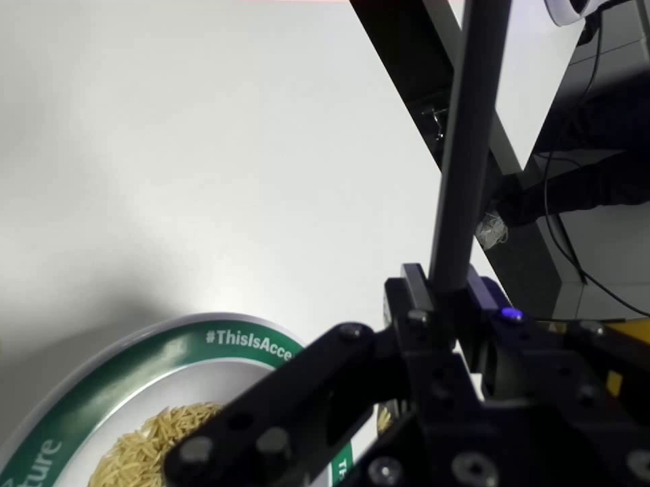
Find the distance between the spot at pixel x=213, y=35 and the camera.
It's roughly 268 mm from the lens.
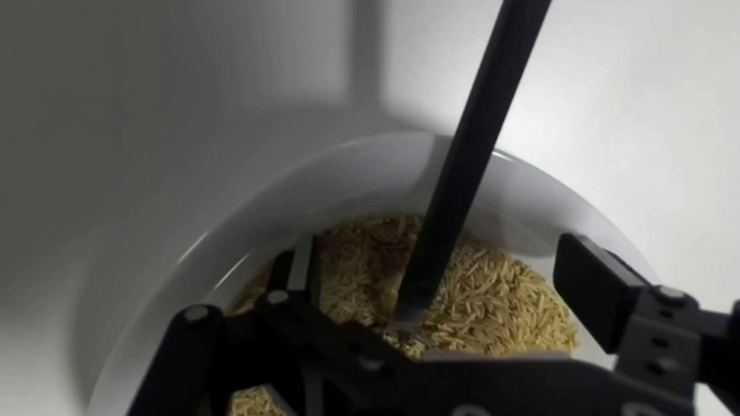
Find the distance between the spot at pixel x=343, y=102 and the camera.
It's roughly 162 mm from the lens.
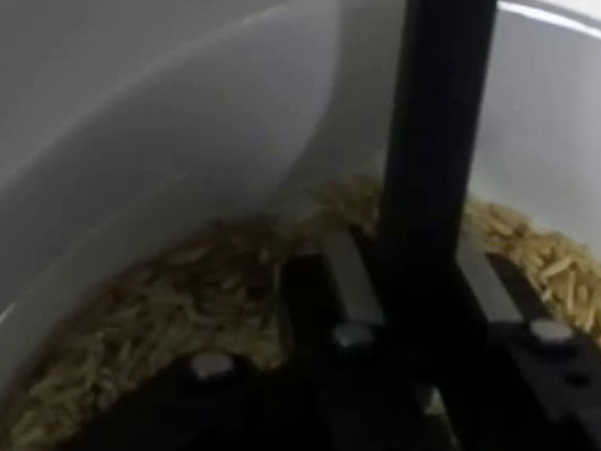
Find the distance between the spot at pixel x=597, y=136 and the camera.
It's roughly 163 mm from the lens.
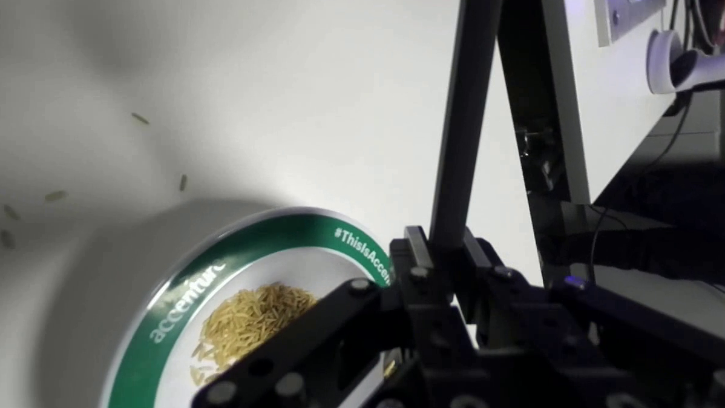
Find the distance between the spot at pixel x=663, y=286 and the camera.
It's roughly 1943 mm from the lens.
